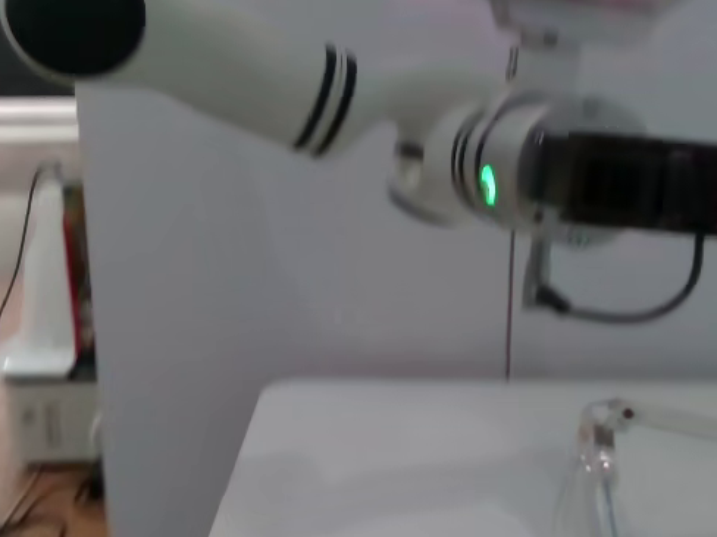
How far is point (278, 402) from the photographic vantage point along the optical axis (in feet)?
2.31

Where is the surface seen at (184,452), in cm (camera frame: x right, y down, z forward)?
(-15.5, 16.4, 81.0)

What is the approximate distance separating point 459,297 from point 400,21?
0.24m

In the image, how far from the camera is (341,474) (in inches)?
23.96

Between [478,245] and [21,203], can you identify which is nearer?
[478,245]

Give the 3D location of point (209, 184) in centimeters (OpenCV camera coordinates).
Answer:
(-12.3, -7.0, 73.9)

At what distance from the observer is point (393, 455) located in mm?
633

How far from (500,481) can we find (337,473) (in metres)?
0.11

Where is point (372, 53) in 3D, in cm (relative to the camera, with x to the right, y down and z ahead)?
(1.1, -17.0, 69.9)

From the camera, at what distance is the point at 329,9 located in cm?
69.3

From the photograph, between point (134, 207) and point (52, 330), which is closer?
point (134, 207)

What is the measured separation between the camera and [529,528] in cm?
55.3

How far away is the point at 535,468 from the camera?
0.62m

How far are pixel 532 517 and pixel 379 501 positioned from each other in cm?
9.7

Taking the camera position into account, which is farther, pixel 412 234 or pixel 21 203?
pixel 21 203

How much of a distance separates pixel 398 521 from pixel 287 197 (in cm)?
29.6

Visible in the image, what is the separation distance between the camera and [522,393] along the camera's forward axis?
2.376 feet

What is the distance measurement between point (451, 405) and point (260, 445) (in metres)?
0.16

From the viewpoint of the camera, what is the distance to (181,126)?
726 millimetres

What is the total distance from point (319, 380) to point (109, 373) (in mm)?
190

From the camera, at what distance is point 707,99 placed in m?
0.72
